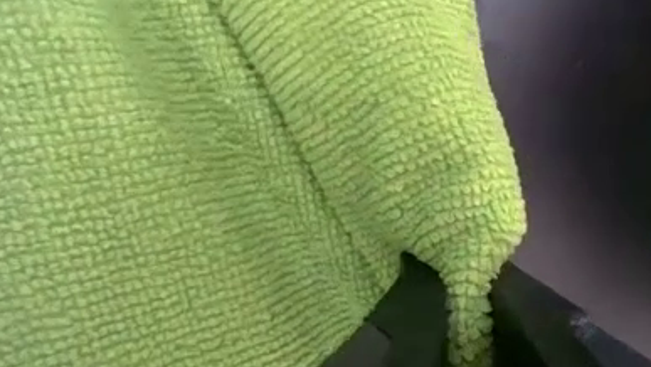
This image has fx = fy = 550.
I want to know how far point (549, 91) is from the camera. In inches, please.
Depth: 6.6 in.
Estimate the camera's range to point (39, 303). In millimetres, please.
Depth: 99 mm.
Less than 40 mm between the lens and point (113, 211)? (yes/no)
No
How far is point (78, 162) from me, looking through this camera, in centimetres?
Point (78, 162) sits about 10.3 cm away.
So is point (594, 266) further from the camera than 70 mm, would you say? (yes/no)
Yes
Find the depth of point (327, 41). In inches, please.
Estimated at 4.1 in.
